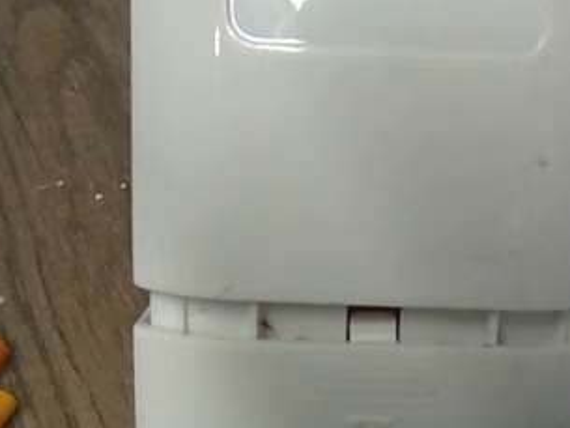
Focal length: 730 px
Q1. With point (544,157) as zero, what's the depth of point (12,331), in cm?
A1. 21.4

Q2. With point (499,320) as zero, what's the depth of point (124,370), in cm?
A2. 21.1

Q3. With point (283,124) as zero, what's the depth of point (8,369), in cm?
A3. 20.3

Q4. Estimate the camera's range to point (311,369). Report lengths in cm.
A4. 7.8

Q5. Measure the straight-line distance from point (544,157) to point (12,331). Report lengths in cm.
A5. 25.4

